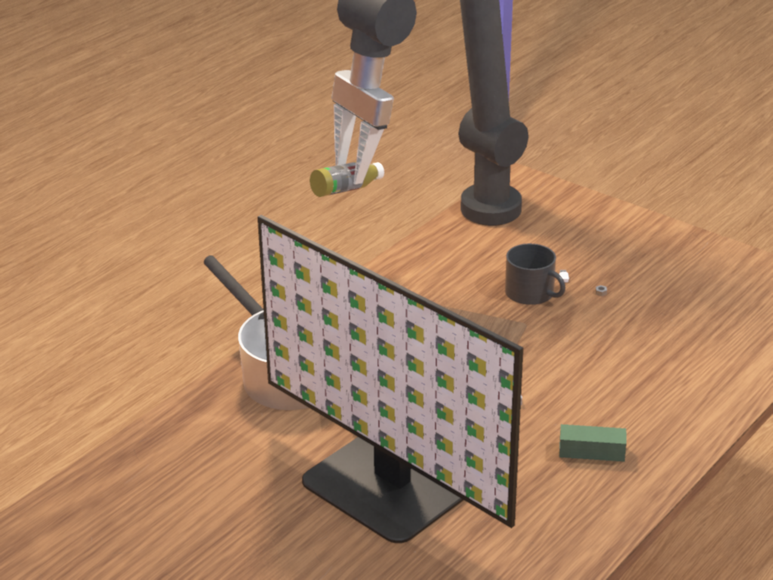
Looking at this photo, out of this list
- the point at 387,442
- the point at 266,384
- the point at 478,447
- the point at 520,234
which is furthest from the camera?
the point at 520,234

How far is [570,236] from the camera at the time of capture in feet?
9.817

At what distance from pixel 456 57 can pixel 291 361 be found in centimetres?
291.8

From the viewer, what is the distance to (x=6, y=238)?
13.850 feet

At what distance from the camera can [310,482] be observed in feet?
7.796

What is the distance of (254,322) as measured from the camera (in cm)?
260.9

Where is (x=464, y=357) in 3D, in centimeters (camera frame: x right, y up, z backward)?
(10.6, -9.2, -210.5)

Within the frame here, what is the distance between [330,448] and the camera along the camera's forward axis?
2.460 meters

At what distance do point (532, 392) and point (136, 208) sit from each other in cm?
204.9

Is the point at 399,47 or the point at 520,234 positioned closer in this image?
the point at 520,234

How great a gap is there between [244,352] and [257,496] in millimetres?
269

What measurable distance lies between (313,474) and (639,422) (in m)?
0.539

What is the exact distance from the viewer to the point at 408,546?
2271 millimetres

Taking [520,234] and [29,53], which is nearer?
[520,234]

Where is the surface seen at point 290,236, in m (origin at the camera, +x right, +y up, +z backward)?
(-0.141, 0.078, -2.273)

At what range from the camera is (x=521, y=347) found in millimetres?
2023

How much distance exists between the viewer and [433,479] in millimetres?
2274
